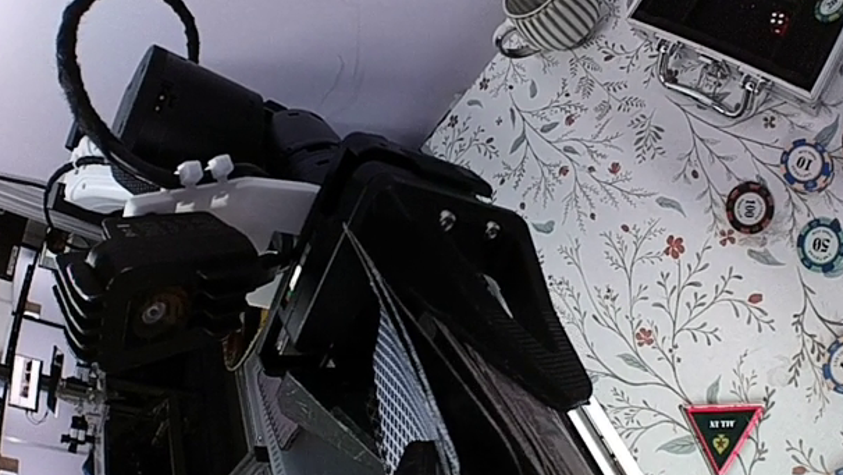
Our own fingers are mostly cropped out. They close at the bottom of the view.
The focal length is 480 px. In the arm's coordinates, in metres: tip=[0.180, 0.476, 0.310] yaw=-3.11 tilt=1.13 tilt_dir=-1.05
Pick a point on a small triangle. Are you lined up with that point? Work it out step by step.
Small triangle: at (721, 426)
Going straight down, the gripper lands at: (730, 415)
Error right in the picture ~ -0.007 m
Error up in the picture ~ -0.007 m
Picture right, in the arm's axes = (cos(yaw), sin(yaw)) = (cos(-3.11), sin(-3.11)) = (-1.000, -0.032)
Picture up, in the arm's axes = (-sin(yaw), cos(yaw)) = (0.032, -1.000)
Move = error right * picture right + error up * picture up = -0.007 * (-1.000, -0.032) + (-0.007) * (0.032, -1.000) = (0.007, 0.007) m
New position = tip + move = (0.180, 0.476) + (0.007, 0.007) = (0.187, 0.483) m
Distance to move = sqrt(0.007**2 + 0.007**2) = 0.010 m
Lined up (within 0.02 m)? 0.010 < 0.02, so yes
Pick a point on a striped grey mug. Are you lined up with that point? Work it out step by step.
Striped grey mug: at (551, 2)
Going straight down, the gripper lands at: (730, 415)
Error right in the picture ~ -0.043 m
Error up in the picture ~ 0.389 m
Picture right, in the arm's axes = (cos(yaw), sin(yaw)) = (cos(-3.11), sin(-3.11)) = (-1.000, -0.032)
Picture up, in the arm's axes = (-sin(yaw), cos(yaw)) = (0.032, -1.000)
Move = error right * picture right + error up * picture up = -0.043 * (-1.000, -0.032) + 0.389 * (0.032, -1.000) = (0.055, -0.388) m
New position = tip + move = (0.180, 0.476) + (0.055, -0.388) = (0.235, 0.088) m
Distance to move = sqrt(0.055**2 + (-0.388)**2) = 0.392 m
Lined up (within 0.02 m)? 0.392 >= 0.02, so no
